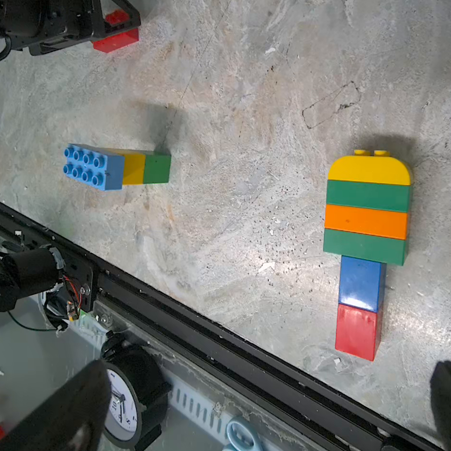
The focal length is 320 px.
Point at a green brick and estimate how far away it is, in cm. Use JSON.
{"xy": [370, 247], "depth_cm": 25.5}
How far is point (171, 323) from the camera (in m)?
0.408
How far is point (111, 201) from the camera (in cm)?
45.0
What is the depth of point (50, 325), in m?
0.543
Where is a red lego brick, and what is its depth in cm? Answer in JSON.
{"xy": [358, 323], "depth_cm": 26.4}
